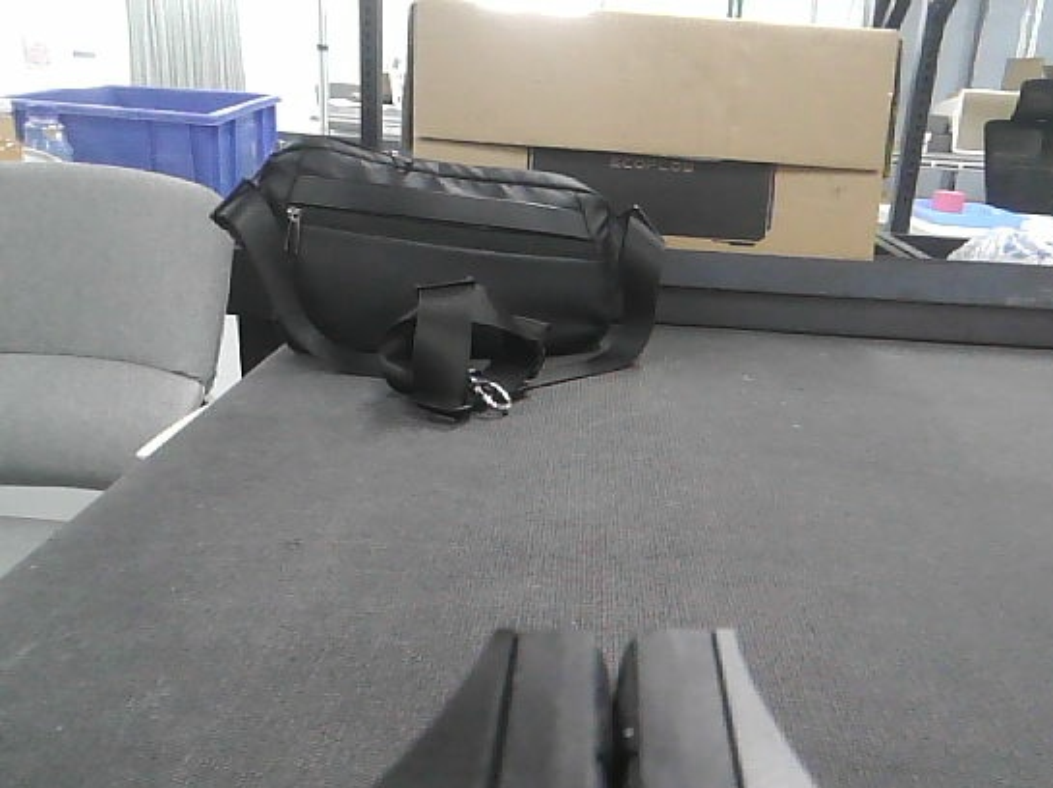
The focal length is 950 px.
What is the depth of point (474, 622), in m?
0.41
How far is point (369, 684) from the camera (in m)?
0.37
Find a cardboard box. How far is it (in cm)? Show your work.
Location: (744, 130)
Edges: (414, 113), (885, 146)
Apparent span = sqrt((885 - 414)**2 + (146 - 113)**2) = 472 px
Actual span ~ 44.0 cm
Distance = focal length * actual span / apparent span = 950 * 44.0 / 472 = 88.6 cm
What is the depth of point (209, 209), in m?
1.12
